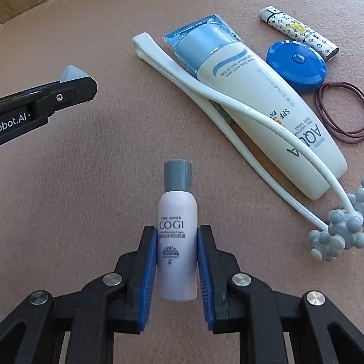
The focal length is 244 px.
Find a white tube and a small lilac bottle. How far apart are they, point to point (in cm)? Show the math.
White tube: at (280, 92), depth ≈ 13.6 cm
Small lilac bottle: at (177, 235), depth ≈ 11.1 cm
Difference across the image ≈ 10.1 cm
Depth difference = 13.6 - 11.1 = 2.5 cm
Straight-line distance = sqrt(difference across the image^2 + depth difference^2) = sqrt(10.1^2 + 2.5^2) = 10.4 cm
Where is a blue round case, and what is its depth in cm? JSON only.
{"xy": [297, 64], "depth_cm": 15.3}
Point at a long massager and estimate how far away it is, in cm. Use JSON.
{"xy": [280, 130], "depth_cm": 12.0}
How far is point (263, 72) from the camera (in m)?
0.140
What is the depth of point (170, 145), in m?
0.176
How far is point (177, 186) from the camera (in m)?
0.120
